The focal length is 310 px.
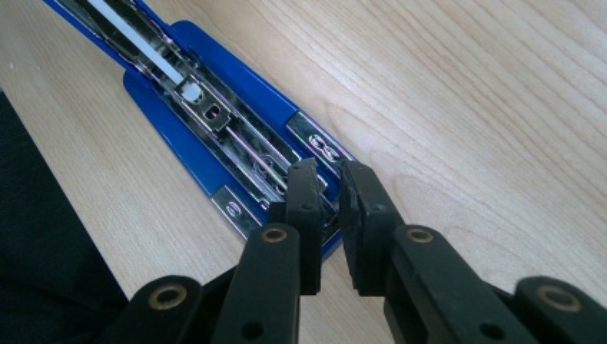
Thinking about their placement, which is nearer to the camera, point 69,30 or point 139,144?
point 139,144

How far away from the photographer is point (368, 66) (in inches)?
5.84

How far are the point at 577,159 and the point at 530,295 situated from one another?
10.7 centimetres

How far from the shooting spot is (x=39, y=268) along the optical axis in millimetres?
216

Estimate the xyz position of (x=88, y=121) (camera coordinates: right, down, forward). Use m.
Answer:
(-0.115, -0.027, 0.165)

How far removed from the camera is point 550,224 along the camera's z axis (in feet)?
0.402

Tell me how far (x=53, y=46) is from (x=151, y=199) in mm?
116

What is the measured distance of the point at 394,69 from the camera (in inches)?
5.75

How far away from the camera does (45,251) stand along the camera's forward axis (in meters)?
0.217

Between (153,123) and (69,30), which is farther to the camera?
(69,30)

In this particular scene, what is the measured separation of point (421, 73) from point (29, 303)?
281mm

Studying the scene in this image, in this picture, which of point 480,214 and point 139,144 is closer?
point 480,214

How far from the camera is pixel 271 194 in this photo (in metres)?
0.119

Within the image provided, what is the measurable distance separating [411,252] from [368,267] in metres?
0.015

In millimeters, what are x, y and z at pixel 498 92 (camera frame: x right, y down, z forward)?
(87, -35, 137)

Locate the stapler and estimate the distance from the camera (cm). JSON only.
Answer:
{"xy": [229, 65], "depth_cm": 14.7}

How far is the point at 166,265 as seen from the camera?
0.142 meters

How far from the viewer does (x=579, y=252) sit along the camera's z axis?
11.9cm
